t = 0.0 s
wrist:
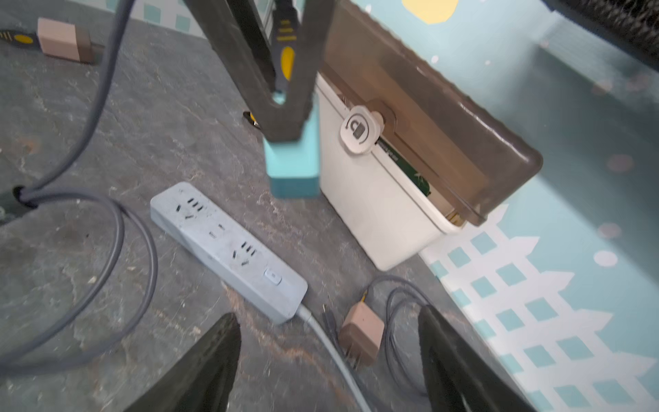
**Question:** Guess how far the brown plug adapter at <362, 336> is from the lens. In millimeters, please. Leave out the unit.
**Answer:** 251

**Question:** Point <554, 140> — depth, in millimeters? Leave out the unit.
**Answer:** 329

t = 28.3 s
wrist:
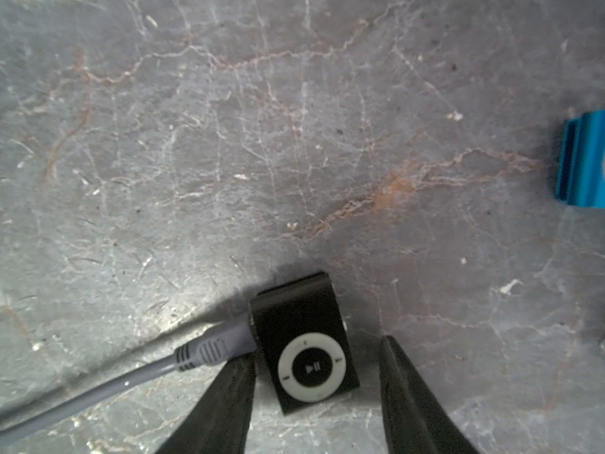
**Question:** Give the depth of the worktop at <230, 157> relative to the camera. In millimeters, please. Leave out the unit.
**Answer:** 91

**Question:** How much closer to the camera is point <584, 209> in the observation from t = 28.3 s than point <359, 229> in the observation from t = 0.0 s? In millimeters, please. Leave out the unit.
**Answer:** 268

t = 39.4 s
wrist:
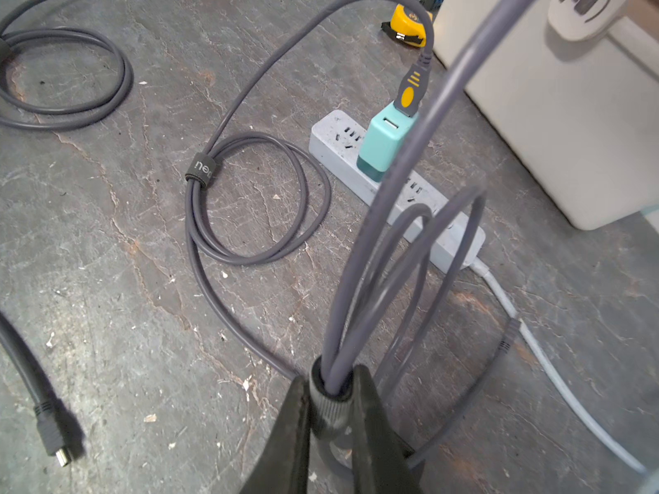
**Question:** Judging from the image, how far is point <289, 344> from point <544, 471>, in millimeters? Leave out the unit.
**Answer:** 199

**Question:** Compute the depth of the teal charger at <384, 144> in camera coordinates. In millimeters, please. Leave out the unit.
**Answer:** 205

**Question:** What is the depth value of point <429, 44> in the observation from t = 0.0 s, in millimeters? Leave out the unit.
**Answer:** 416

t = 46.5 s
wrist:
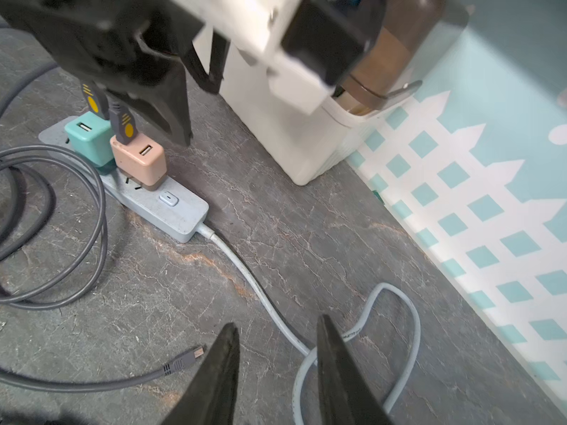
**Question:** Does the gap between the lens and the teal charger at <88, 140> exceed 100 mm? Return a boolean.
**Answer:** True

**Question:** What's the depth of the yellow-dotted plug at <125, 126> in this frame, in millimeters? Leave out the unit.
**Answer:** 193

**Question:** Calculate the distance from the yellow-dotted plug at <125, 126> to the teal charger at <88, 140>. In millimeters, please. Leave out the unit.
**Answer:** 36

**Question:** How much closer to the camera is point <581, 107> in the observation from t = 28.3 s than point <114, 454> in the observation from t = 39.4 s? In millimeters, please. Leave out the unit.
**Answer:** 71

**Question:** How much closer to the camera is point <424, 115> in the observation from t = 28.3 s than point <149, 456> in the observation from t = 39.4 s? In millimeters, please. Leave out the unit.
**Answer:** 71

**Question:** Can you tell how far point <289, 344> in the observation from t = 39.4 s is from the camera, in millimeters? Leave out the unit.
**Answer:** 196

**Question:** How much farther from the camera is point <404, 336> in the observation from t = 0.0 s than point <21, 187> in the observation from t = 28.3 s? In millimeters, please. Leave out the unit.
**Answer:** 216

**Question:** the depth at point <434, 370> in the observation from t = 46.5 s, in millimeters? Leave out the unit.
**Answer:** 304

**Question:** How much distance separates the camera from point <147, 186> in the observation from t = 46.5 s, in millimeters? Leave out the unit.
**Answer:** 230

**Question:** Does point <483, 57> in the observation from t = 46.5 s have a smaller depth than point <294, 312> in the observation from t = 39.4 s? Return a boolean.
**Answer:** False

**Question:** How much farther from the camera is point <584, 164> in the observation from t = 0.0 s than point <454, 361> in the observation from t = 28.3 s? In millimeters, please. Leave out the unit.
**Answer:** 217

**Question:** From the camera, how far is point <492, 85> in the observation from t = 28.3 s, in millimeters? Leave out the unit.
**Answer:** 82

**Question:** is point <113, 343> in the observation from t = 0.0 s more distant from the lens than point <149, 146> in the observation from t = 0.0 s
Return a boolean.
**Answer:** False

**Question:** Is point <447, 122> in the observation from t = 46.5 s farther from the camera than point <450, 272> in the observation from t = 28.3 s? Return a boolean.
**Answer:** True

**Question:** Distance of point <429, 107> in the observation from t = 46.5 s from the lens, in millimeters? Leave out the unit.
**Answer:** 349

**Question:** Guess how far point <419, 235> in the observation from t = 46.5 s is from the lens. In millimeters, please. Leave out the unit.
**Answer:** 438

